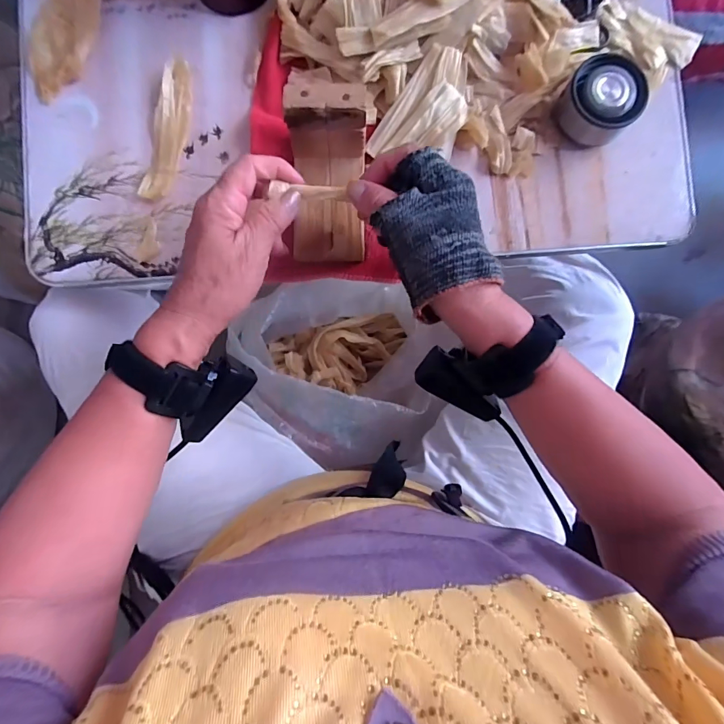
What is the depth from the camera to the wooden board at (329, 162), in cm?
31.7
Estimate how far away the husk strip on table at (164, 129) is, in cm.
36.7
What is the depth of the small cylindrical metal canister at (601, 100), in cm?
34.9
